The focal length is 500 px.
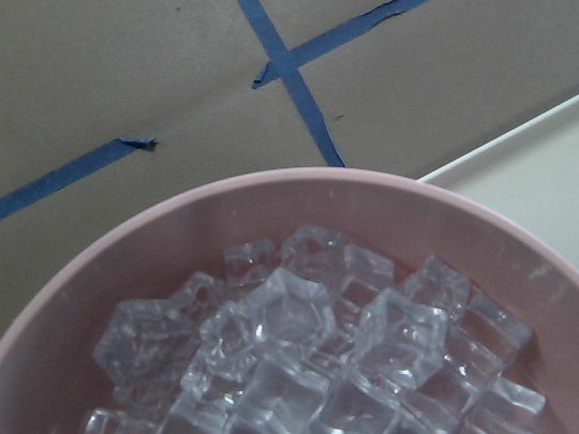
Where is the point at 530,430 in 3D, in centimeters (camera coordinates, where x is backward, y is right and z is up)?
(-17.5, 8.7, -7.7)

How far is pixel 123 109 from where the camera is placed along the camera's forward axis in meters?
0.250

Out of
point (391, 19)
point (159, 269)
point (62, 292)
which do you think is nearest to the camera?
point (62, 292)

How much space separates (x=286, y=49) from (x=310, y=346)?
0.153 m

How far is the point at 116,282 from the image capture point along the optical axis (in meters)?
0.156

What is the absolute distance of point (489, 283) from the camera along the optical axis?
6.67 inches

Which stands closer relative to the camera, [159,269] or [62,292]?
[62,292]

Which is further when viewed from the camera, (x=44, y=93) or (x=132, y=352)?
(x=44, y=93)

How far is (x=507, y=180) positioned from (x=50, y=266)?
0.729 feet

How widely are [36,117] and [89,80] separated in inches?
1.24

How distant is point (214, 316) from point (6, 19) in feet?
0.654

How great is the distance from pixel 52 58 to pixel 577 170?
10.49 inches

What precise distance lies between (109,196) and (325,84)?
0.119 metres

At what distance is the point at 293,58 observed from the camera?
0.822ft

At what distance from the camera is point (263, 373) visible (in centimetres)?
16.9

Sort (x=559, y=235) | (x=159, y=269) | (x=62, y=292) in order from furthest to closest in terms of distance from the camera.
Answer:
1. (x=559, y=235)
2. (x=159, y=269)
3. (x=62, y=292)

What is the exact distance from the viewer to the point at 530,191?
23.3cm

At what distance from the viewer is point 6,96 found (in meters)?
0.254

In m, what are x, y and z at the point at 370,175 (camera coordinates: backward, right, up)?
(-0.144, 0.024, 0.012)

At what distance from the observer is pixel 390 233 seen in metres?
0.173

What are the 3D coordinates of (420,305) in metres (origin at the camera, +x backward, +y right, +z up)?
(-0.172, 0.046, -0.031)

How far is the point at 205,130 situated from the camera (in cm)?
24.7
